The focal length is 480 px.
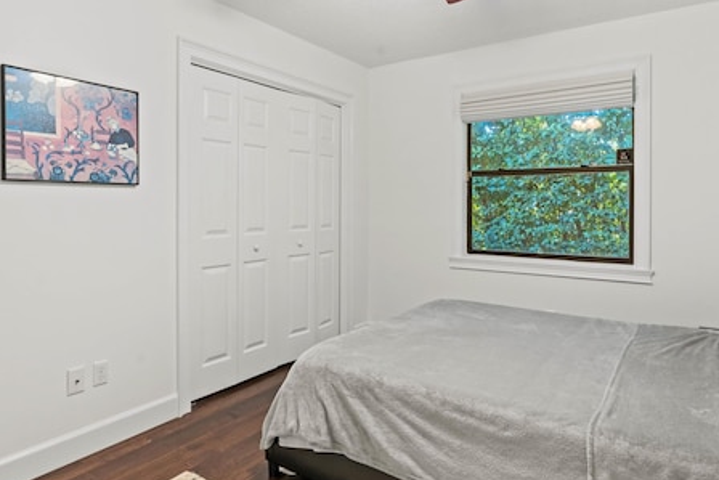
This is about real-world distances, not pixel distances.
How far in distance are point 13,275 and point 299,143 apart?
208 centimetres

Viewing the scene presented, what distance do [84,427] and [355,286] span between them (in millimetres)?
2313

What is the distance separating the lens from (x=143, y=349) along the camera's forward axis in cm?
264

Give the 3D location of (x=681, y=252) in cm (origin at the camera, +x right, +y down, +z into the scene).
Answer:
(201, 8, 302)

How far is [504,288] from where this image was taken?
144 inches

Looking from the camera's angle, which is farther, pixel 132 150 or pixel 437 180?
pixel 437 180

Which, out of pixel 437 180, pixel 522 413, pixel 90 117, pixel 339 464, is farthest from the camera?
pixel 437 180

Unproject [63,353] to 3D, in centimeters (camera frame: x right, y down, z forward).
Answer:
(-139, 53, 229)

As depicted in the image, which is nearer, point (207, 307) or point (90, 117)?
point (90, 117)

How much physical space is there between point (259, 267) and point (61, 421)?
147 cm

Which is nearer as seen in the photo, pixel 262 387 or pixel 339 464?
pixel 339 464

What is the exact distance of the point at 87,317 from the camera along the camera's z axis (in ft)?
7.81

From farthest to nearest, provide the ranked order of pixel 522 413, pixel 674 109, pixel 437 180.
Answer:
pixel 437 180 > pixel 674 109 > pixel 522 413

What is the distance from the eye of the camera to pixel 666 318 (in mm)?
3085

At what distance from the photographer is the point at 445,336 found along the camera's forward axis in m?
2.41

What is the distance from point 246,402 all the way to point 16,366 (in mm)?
1303

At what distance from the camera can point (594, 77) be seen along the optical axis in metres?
3.19

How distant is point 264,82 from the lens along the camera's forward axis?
3312mm

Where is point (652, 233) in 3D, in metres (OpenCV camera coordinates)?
(1.88, -0.05, 3.10)

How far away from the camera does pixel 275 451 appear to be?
7.08ft

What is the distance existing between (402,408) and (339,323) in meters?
2.40

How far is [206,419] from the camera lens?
280 cm

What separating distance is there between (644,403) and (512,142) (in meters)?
2.42
